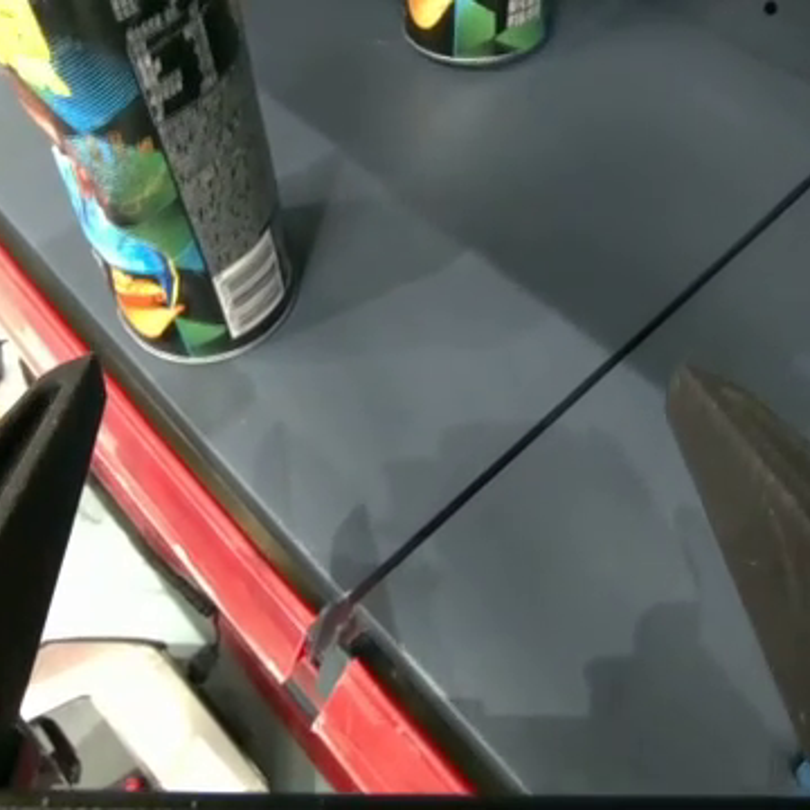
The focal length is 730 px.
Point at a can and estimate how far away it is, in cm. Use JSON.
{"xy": [129, 68], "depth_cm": 15.8}
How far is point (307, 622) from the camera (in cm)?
22.1
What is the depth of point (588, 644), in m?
0.206
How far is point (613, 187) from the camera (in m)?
0.285
